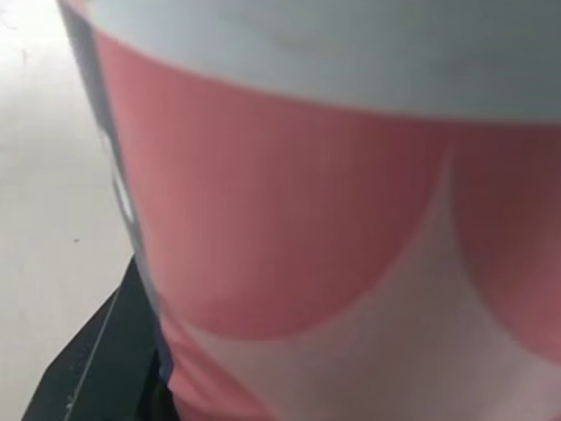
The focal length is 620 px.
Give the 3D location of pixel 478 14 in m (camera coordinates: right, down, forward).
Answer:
(0.012, -0.012, 0.038)

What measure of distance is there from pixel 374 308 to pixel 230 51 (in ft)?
0.077

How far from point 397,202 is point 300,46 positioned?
0.013 m

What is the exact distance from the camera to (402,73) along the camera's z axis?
41 mm

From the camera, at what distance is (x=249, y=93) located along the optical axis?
44 millimetres

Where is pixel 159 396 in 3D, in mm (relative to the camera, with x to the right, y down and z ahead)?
(-12, 18, 62)

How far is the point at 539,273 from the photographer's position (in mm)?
48

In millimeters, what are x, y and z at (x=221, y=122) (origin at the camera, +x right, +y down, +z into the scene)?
(-4, -7, 47)

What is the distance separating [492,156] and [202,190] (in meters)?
0.023

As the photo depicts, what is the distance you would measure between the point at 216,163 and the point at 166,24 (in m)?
0.011

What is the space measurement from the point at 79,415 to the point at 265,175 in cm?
3.1

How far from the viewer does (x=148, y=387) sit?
62 millimetres

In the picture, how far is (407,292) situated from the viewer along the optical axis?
5.0cm

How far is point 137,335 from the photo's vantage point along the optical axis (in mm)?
68

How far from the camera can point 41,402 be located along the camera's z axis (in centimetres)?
6.2

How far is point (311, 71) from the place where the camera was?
4.2cm

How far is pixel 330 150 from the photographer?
0.146ft
